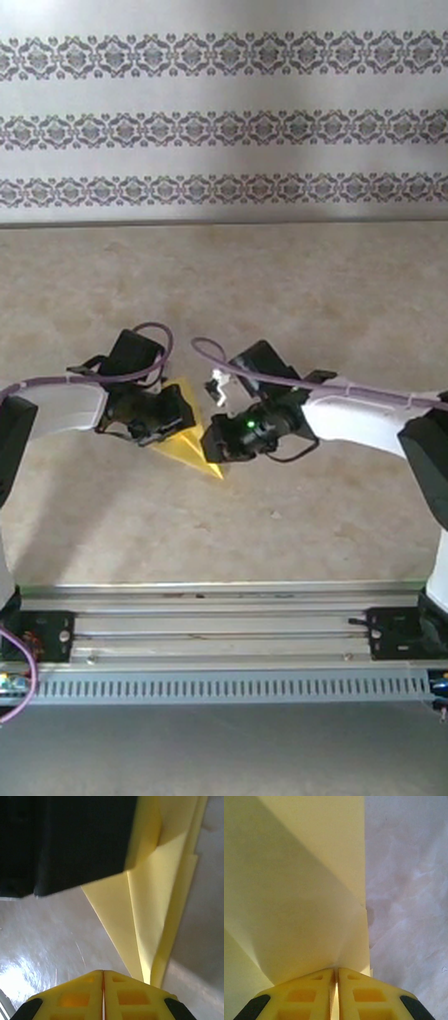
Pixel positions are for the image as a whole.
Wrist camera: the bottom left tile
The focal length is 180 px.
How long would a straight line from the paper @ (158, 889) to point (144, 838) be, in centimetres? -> 3.7
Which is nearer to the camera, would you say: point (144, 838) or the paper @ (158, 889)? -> point (144, 838)
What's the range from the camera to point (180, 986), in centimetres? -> 10.8
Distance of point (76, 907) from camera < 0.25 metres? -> Yep
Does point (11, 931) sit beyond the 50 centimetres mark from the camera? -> Nope
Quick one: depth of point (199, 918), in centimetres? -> 9.8
